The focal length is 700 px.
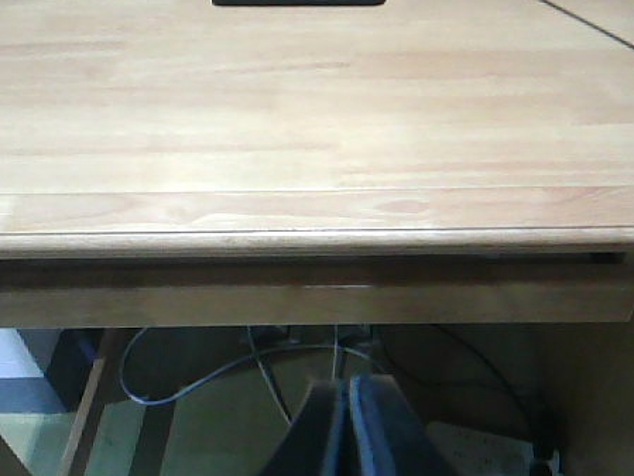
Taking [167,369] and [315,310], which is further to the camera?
[167,369]

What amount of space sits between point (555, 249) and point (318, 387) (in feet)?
1.32

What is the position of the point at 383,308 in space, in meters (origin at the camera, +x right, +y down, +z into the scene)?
(0.051, 0.053, 0.527)

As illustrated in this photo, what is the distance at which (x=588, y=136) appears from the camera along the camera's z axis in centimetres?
53.5

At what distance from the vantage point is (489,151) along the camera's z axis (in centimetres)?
52.7

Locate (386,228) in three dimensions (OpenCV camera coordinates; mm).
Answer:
(47, -7, 475)

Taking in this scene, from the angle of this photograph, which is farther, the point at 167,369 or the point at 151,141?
the point at 167,369

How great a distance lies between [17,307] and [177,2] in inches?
13.72

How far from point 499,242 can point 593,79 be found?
0.21 m

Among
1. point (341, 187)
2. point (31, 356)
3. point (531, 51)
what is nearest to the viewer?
point (341, 187)

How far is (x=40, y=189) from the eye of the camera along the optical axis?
1.731 ft

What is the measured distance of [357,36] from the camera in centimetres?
65.7

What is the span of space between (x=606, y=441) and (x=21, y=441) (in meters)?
0.95

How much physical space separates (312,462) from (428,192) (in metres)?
0.42

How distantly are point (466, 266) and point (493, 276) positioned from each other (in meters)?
0.02

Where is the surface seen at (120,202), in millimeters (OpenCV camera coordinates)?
(-140, -25, 512)

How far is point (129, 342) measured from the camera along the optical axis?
136.9cm

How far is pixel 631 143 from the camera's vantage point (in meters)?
0.53

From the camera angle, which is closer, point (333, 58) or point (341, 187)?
point (341, 187)

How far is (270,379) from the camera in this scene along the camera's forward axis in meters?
1.31

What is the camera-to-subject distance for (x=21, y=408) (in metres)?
1.26

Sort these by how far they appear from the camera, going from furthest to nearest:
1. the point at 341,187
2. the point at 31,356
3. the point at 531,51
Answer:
the point at 31,356, the point at 531,51, the point at 341,187

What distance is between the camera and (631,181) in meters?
0.50
